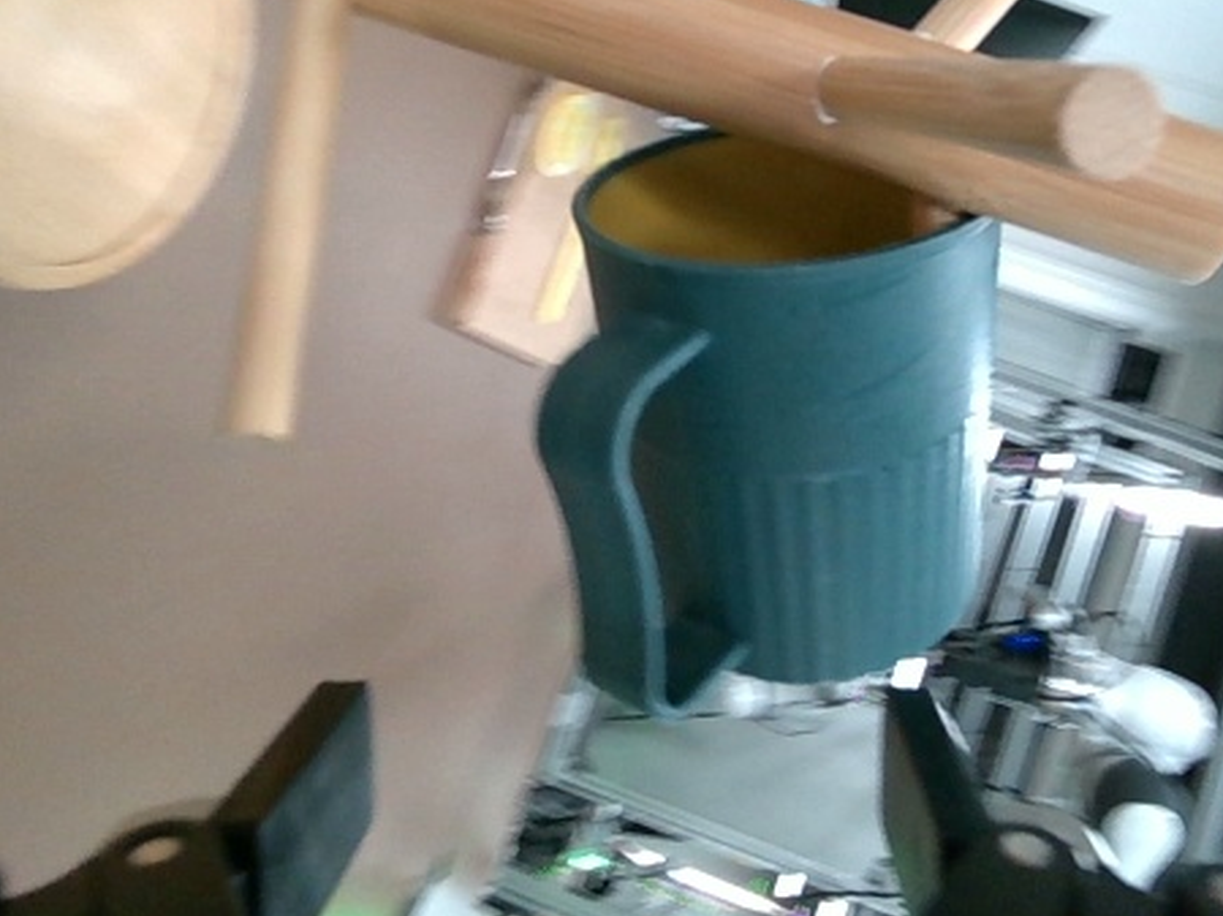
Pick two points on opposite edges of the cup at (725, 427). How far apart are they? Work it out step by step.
True size ≈ 7.9 cm
Opposite edges: (539, 416), (978, 442)
Apparent size = √((978 − 539)² + (442 − 416)²) = 440 px
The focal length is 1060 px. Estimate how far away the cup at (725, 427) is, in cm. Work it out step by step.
Distance from the camera = focal length × true size / apparent size = 1060 × 7.9 / 440 = 19.0 cm
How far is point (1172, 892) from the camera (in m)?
0.107
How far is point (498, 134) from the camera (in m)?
0.679
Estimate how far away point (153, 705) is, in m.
0.483
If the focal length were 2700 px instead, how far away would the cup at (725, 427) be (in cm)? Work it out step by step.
Distance from the camera = focal length × true size / apparent size = 2700 × 7.9 / 440 = 48.5 cm
